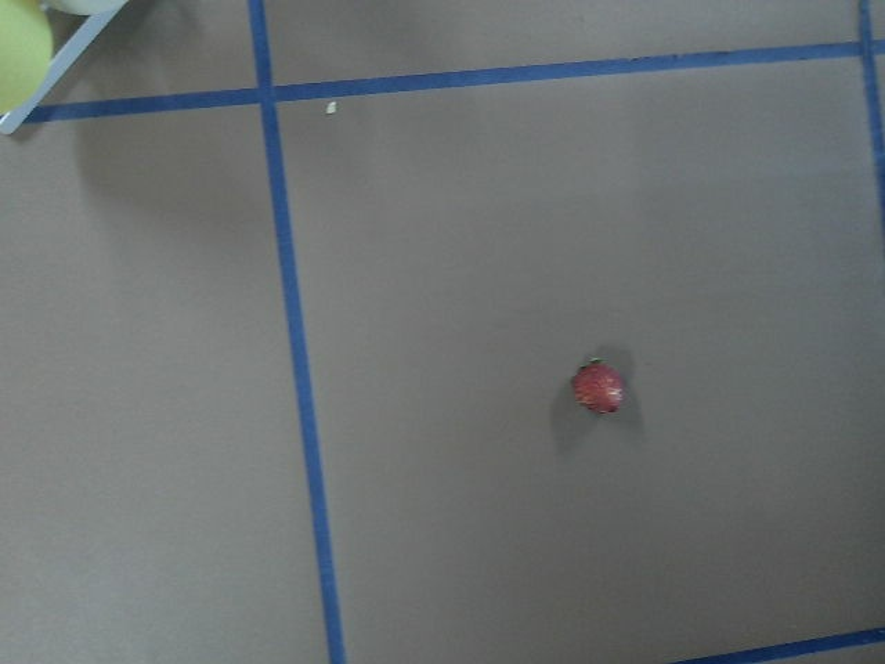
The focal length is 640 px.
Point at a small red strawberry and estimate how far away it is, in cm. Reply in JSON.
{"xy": [598, 386], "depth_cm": 38.7}
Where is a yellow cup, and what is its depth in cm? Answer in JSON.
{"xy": [25, 38], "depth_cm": 29.7}
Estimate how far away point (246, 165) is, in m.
0.397
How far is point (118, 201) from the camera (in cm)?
39.1
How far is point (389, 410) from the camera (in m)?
0.406
